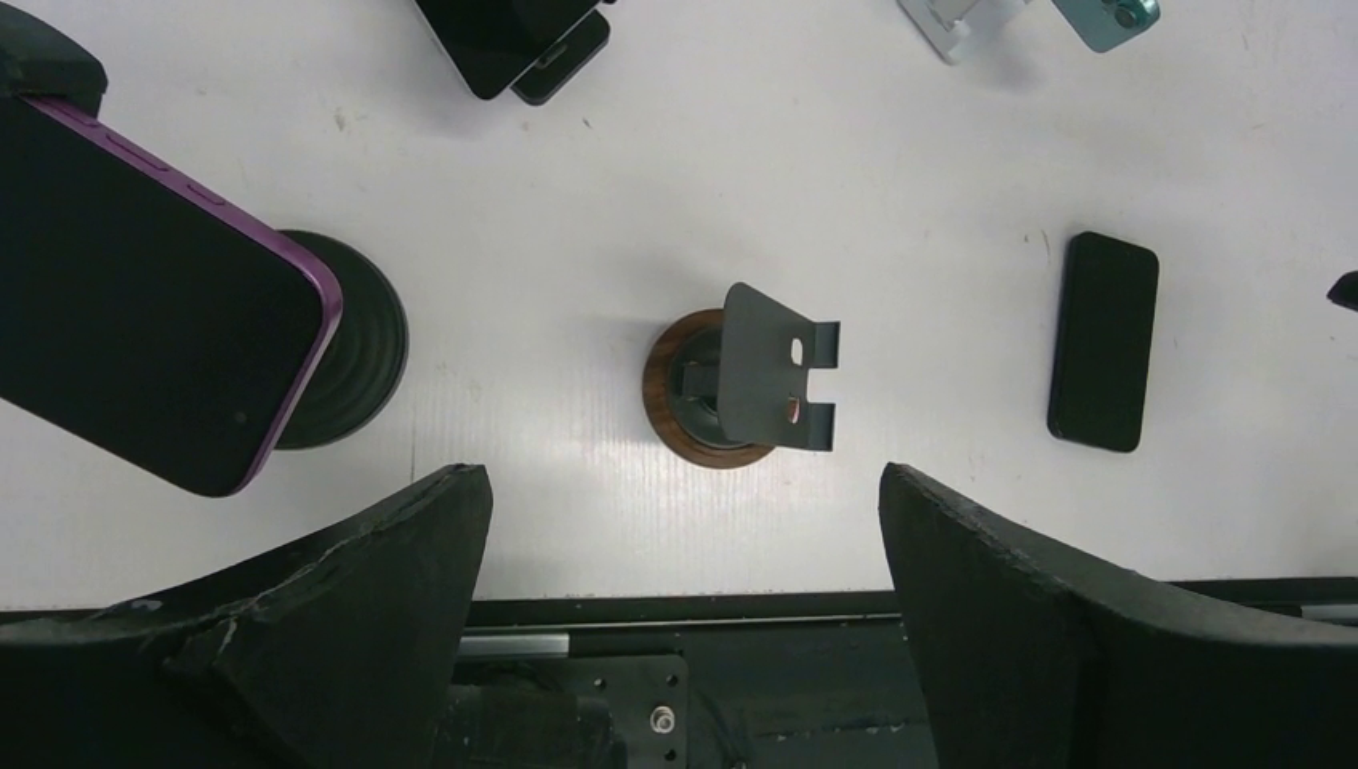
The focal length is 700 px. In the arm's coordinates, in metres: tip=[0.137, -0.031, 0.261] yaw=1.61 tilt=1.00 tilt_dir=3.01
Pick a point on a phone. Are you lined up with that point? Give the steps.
Phone: pixel (172, 308)
Going straight down, the gripper lands at: (571, 469)
Gap right in the picture ≈ -0.108 m
Gap up in the picture ≈ 0.036 m
Picture right, in the arm's axes = (cos(yaw), sin(yaw)) = (cos(1.61), sin(1.61)) = (-0.039, 0.999)
Picture up, in the arm's axes = (-sin(yaw), cos(yaw)) = (-0.999, -0.039)
Move = gap right × picture right + gap up × picture up = -0.108 × (-0.039, 0.999) + 0.036 × (-0.999, -0.039) = (-0.032, -0.109) m
New position = tip + move = (0.137, -0.031) + (-0.032, -0.109) = (0.105, -0.140) m
Length of the move = √((-0.032)² + (-0.109)²) = 0.114 m
Lined up (within 0.02 m)? 0.114 ≥ 0.02, so no
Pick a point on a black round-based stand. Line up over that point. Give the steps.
Black round-based stand: pixel (361, 367)
Going straight down, the gripper lands at: (571, 469)
Gap right in the picture ≈ -0.109 m
Gap up in the picture ≈ 0.051 m
Picture right, in the arm's axes = (cos(yaw), sin(yaw)) = (cos(1.61), sin(1.61)) = (-0.039, 0.999)
Picture up, in the arm's axes = (-sin(yaw), cos(yaw)) = (-0.999, -0.039)
Move = gap right × picture right + gap up × picture up = -0.109 × (-0.039, 0.999) + 0.051 × (-0.999, -0.039) = (-0.047, -0.111) m
New position = tip + move = (0.137, -0.031) + (-0.047, -0.111) = (0.090, -0.142) m
Length of the move = √((-0.047)² + (-0.111)²) = 0.121 m
Already lined up (within 0.02 m)? 0.121 ≥ 0.02, so no
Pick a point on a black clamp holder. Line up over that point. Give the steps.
Black clamp holder: pixel (732, 359)
Going straight down, the gripper lands at: (571, 469)
Gap right in the picture ≈ 0.055 m
Gap up in the picture ≈ 0.047 m
Picture right, in the arm's axes = (cos(yaw), sin(yaw)) = (cos(1.61), sin(1.61)) = (-0.039, 0.999)
Picture up, in the arm's axes = (-sin(yaw), cos(yaw)) = (-0.999, -0.039)
Move = gap right × picture right + gap up × picture up = 0.055 × (-0.039, 0.999) + 0.047 × (-0.999, -0.039) = (-0.049, 0.053) m
New position = tip + move = (0.137, -0.031) + (-0.049, 0.053) = (0.088, 0.022) m
Length of the move = √((-0.049)² + 0.053²) = 0.072 m
Already lined up (within 0.02 m)? 0.072 ≥ 0.02, so no
